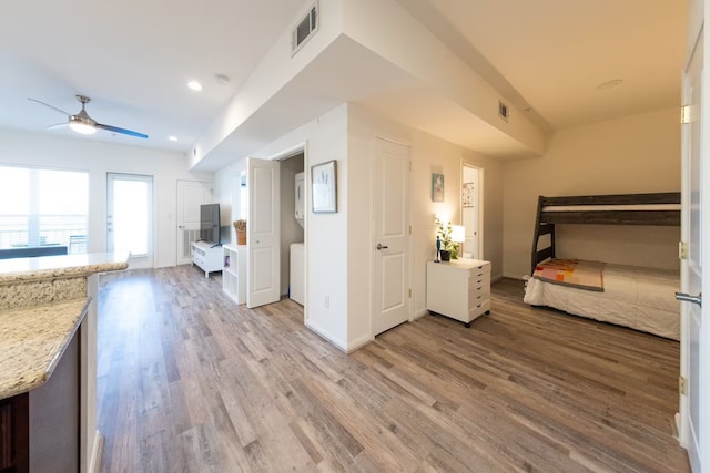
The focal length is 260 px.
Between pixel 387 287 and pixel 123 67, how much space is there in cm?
346

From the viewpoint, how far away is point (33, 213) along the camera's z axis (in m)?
4.73

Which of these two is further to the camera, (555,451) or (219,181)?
(219,181)

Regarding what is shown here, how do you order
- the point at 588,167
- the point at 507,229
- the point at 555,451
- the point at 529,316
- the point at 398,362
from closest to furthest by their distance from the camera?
the point at 555,451
the point at 398,362
the point at 529,316
the point at 588,167
the point at 507,229

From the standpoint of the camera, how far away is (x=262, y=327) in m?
2.87

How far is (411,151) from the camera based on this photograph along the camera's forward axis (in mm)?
2973

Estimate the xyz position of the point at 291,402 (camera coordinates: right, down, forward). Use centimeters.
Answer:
(-43, 112, 175)

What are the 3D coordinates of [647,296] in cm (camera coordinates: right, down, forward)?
(304, 62, 271)

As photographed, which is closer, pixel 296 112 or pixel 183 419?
pixel 183 419

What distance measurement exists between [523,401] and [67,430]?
7.61 feet

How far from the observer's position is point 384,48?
1.69m

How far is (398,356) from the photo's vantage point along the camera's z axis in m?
2.31

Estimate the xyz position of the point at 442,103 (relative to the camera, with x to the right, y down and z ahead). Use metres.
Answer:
(0.79, -1.21, 2.37)

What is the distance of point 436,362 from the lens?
220 cm

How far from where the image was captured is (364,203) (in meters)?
2.52

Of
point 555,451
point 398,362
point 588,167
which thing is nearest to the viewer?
point 555,451

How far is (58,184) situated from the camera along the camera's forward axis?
493cm

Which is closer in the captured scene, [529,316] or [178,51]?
[178,51]

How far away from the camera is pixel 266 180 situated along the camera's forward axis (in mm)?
3561

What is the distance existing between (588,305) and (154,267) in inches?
308

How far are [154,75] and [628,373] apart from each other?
5.11m

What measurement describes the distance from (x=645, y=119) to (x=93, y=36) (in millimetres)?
6456

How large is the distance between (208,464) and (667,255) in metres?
5.62
